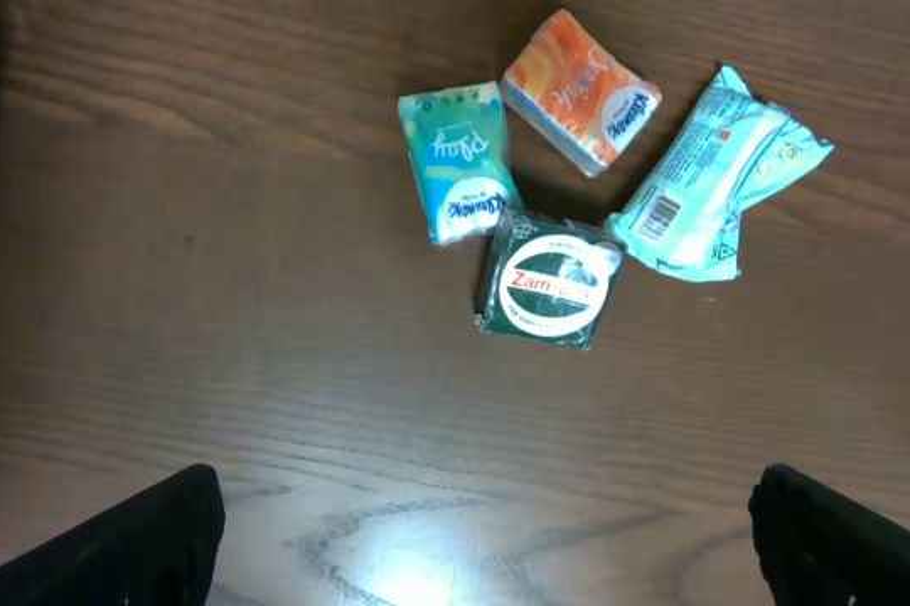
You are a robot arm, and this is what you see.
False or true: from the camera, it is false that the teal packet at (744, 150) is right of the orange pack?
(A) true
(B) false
B
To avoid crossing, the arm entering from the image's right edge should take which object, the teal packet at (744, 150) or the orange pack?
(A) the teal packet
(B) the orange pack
A
